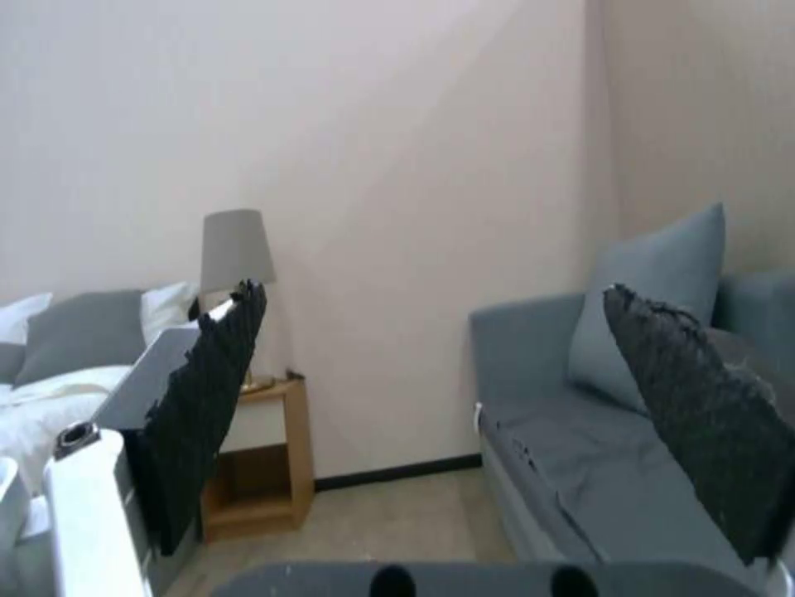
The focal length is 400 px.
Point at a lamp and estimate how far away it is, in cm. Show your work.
Position in the image: (236, 257)
Edges: (202, 254), (267, 244)
Span in the image = √((267 − 202)² + (254 − 244)²) = 66 px
Physical span ≈ 26.5 cm
Depth = focal length × physical span ÷ span in the image = 400 × 26.5 ÷ 66 = 160.6 cm
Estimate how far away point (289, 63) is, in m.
1.943
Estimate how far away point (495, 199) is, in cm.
194.8
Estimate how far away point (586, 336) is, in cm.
155.1
